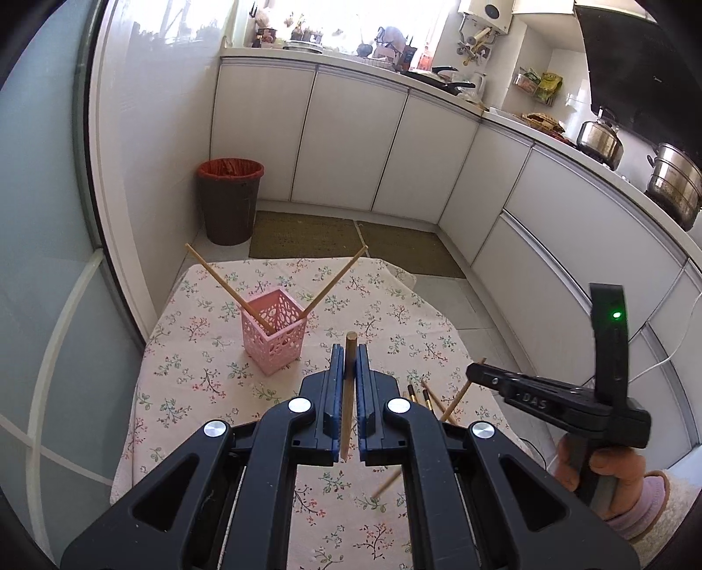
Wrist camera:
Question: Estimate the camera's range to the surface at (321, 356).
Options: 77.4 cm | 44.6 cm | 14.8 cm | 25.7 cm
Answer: 44.6 cm

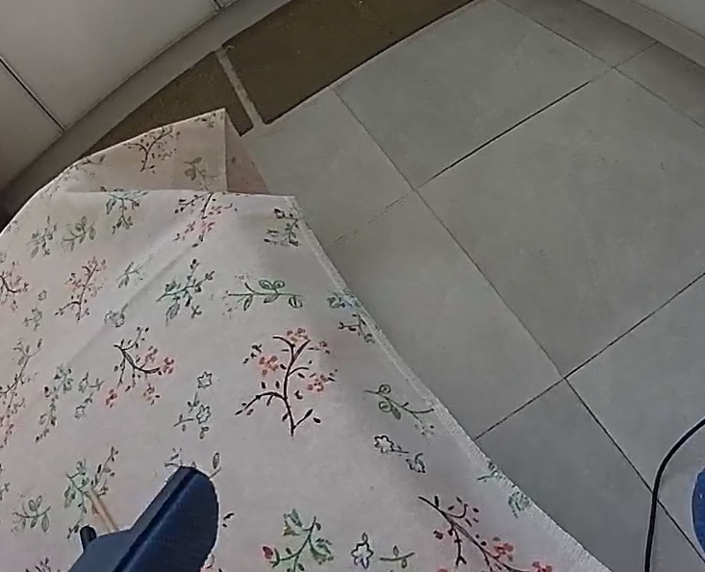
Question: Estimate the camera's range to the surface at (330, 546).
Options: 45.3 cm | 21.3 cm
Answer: 21.3 cm

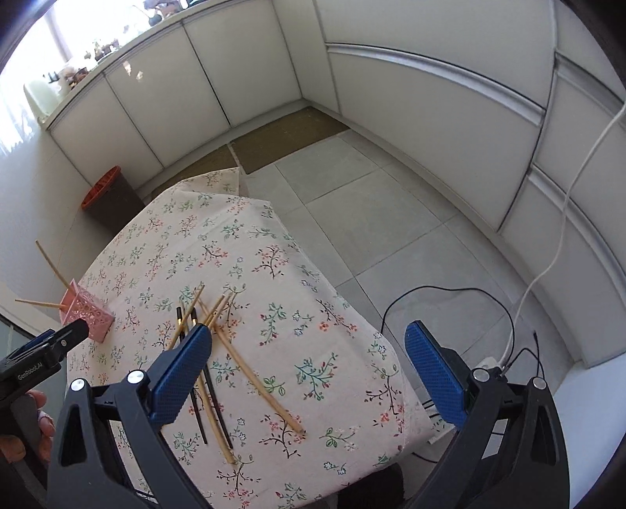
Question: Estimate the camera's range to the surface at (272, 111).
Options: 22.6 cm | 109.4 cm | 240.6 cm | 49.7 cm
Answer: 109.4 cm

